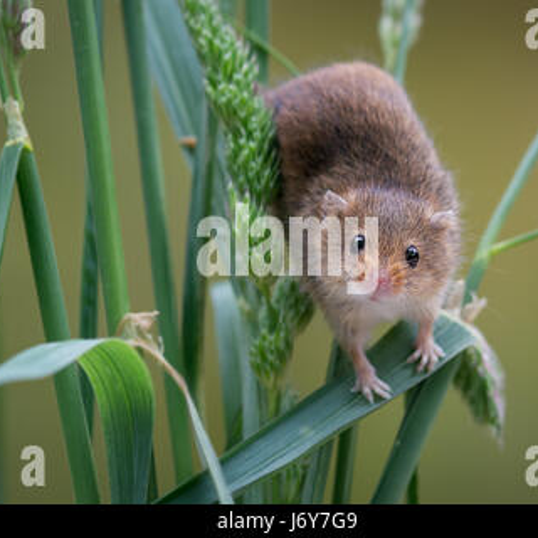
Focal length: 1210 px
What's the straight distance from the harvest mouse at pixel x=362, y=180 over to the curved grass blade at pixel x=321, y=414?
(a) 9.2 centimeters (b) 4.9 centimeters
(b)
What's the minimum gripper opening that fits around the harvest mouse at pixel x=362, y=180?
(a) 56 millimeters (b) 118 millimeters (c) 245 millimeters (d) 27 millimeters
(d)
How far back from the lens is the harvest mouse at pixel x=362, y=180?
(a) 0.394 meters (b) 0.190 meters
(b)
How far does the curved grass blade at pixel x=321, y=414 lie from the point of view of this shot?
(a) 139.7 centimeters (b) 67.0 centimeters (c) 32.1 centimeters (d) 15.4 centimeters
(d)
